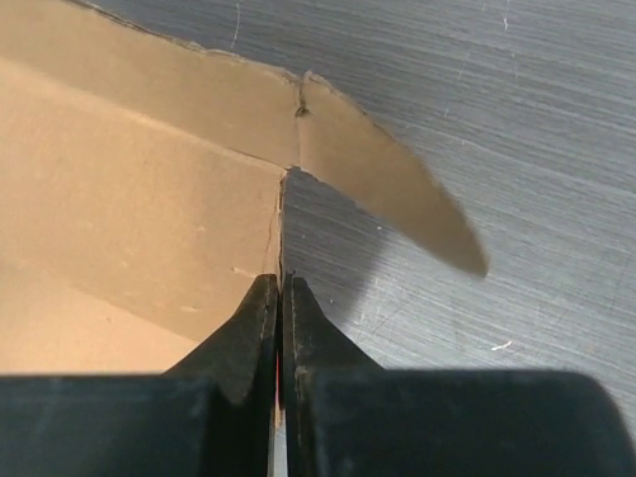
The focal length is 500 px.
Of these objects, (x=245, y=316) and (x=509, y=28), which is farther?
(x=509, y=28)

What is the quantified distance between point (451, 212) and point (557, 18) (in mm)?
121

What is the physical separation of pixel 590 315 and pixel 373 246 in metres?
0.13

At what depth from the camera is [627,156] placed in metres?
0.28

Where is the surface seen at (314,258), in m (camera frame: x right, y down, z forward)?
(-0.003, 0.013, 0.330)

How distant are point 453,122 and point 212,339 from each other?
0.24m

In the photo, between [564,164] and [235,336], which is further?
[564,164]

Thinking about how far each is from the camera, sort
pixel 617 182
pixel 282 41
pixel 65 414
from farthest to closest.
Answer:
pixel 282 41
pixel 617 182
pixel 65 414

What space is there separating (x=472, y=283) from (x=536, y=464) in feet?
0.94

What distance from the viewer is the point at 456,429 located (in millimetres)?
33

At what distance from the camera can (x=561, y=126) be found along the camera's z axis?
0.935ft

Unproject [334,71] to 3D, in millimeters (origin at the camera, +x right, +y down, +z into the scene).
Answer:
(10, -105, 310)

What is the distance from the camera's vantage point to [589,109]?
0.28 metres

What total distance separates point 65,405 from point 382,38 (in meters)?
0.30

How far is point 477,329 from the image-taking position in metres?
0.31

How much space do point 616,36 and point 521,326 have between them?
0.17 m

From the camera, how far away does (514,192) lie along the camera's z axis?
296 mm

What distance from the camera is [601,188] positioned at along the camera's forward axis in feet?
0.94

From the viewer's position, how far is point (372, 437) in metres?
0.03

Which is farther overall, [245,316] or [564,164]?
[564,164]

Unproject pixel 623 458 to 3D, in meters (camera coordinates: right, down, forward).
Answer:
(0.019, 0.014, 0.033)

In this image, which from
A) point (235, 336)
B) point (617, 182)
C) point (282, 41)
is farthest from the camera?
point (282, 41)

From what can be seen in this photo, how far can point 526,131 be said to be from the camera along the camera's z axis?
11.41 inches
